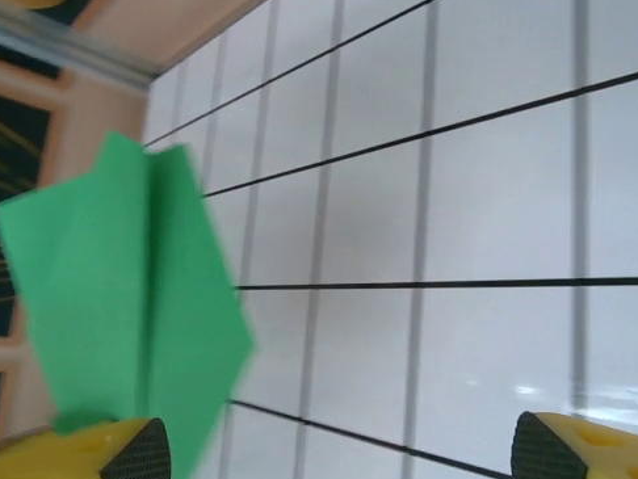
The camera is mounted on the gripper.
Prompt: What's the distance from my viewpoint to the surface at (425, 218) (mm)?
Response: 330 millimetres

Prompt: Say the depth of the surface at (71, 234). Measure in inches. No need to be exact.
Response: 9 inches

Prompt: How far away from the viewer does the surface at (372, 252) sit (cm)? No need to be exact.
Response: 36 centimetres

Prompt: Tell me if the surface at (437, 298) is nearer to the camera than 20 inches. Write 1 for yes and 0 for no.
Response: 1

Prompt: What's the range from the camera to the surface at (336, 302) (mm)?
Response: 377 millimetres

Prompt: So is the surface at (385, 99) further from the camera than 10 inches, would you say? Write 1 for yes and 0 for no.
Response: 1

